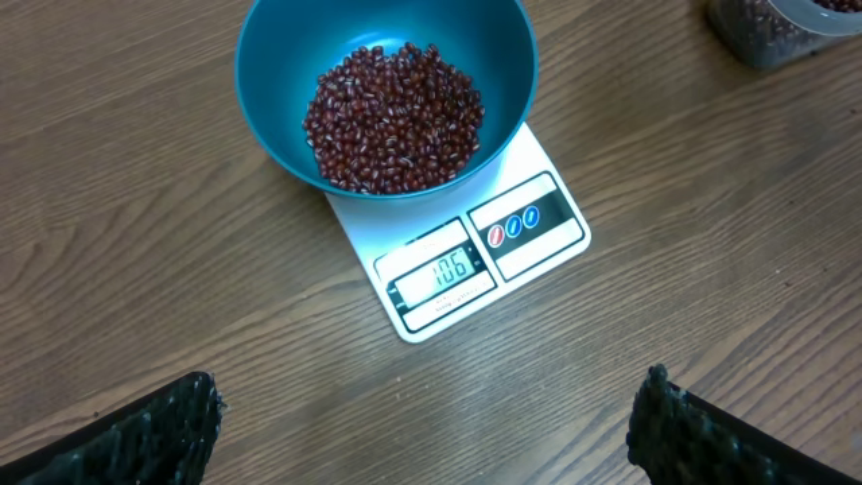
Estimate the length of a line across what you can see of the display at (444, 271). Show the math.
True size ≈ 5.2 cm
Edges: (402, 295), (469, 258)
Apparent size = √((469 - 402)² + (295 - 258)²) = 77 px
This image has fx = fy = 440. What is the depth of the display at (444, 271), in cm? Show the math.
Depth = focal length · true size / apparent size = 440 · 5.2 / 77 = 29.7 cm
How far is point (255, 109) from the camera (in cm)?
24.1
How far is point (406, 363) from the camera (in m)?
0.299
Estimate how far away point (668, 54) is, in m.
0.363
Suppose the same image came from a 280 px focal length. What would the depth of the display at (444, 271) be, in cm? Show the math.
Depth = focal length · true size / apparent size = 280 · 5.2 / 77 = 18.9 cm
